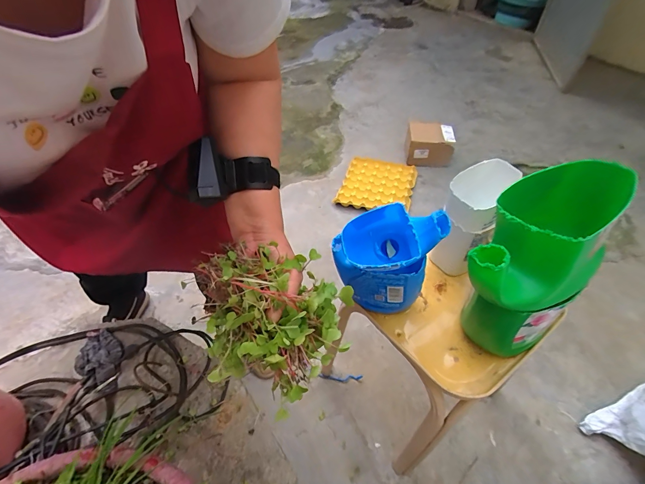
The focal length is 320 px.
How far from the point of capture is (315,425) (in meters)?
0.802

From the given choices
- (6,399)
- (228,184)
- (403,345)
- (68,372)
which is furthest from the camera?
(68,372)

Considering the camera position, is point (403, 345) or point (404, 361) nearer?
point (403, 345)

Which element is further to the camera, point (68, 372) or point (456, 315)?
point (68, 372)

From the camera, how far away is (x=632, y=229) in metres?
1.102

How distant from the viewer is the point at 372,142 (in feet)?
5.222

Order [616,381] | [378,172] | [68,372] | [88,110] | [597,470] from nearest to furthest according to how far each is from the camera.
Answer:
[88,110], [68,372], [597,470], [616,381], [378,172]

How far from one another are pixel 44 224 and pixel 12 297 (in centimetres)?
92.9

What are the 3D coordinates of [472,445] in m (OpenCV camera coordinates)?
(0.363, 0.491, 0.784)

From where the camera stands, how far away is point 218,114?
13.70 inches

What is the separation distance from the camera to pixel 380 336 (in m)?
0.943

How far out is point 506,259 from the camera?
11.46 inches

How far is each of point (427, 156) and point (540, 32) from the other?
4.729 feet

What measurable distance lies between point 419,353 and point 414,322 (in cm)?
4.9

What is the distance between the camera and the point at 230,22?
279mm

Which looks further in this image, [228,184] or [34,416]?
[34,416]

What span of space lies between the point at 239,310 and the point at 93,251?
41.8cm

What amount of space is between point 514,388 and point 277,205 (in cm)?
84.9

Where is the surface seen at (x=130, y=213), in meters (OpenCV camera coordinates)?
(-0.301, -0.044, 0.509)

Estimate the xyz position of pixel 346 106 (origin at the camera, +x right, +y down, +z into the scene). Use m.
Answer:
(0.142, -0.809, 1.937)

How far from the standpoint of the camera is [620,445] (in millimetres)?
756

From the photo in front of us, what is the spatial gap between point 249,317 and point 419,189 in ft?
3.995

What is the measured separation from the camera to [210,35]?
0.969 feet
